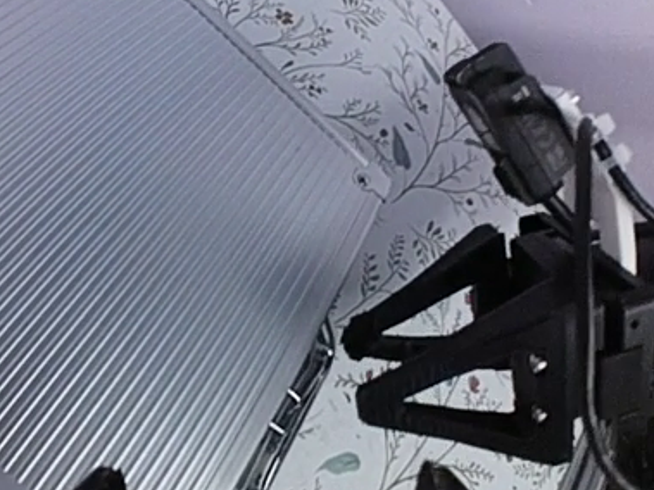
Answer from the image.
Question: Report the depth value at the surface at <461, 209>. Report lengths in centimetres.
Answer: 41.6 centimetres.

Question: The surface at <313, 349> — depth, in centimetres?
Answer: 28.6 centimetres.

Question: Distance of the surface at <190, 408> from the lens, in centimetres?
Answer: 17.5 centimetres.

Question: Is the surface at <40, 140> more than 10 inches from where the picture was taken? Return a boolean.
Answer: False

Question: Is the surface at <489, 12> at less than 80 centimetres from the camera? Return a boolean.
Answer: True

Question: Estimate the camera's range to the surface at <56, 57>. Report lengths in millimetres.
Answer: 184 millimetres.

